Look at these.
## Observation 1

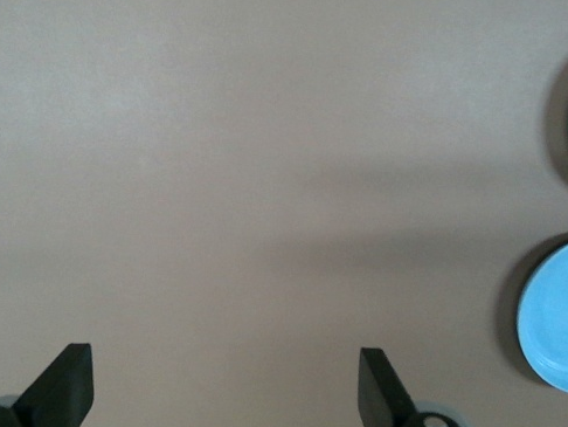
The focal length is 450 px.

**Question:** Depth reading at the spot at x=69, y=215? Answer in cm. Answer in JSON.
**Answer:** {"estimate_cm": 48.2}

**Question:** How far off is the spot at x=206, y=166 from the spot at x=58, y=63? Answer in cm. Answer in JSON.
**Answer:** {"estimate_cm": 18.8}

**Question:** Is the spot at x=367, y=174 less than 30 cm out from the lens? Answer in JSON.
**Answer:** {"estimate": false}

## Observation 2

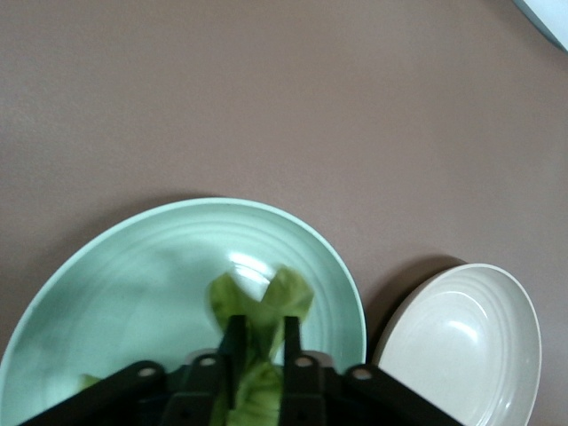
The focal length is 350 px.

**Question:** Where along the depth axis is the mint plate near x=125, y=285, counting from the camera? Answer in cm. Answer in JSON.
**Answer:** {"estimate_cm": 18.3}

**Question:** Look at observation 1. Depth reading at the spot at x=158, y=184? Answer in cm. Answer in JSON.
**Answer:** {"estimate_cm": 48.4}

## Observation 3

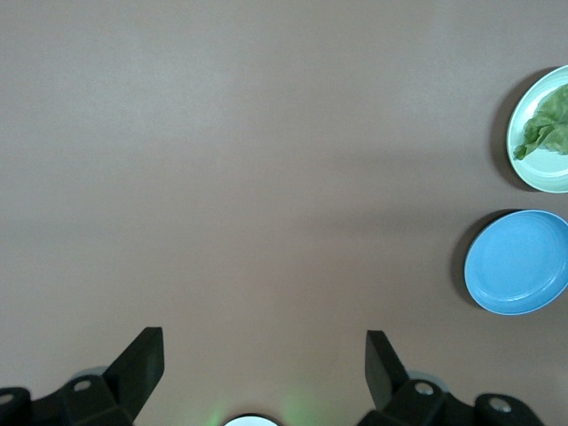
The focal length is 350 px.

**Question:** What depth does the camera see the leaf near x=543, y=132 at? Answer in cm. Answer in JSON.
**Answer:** {"estimate_cm": 53.9}

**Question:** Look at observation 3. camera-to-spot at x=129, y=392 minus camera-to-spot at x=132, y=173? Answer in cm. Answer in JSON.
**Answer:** {"estimate_cm": -43.8}

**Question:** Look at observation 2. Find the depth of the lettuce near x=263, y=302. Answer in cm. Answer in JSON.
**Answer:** {"estimate_cm": 16.5}

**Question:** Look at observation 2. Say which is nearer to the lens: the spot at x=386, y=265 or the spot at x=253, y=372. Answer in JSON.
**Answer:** {"estimate": "spot at x=253, y=372"}

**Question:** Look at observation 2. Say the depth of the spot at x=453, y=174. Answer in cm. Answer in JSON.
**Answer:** {"estimate_cm": 29.5}

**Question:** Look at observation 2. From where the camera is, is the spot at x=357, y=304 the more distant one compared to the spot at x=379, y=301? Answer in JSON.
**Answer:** {"estimate": false}

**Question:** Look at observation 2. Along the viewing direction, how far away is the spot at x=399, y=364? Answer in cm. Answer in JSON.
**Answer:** {"estimate_cm": 27.2}

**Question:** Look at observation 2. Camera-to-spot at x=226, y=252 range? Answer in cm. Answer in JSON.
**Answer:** {"estimate_cm": 20.7}

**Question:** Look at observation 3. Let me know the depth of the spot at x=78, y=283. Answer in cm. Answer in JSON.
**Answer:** {"estimate_cm": 60.4}

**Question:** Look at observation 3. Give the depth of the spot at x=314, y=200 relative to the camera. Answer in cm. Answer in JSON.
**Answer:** {"estimate_cm": 57.7}

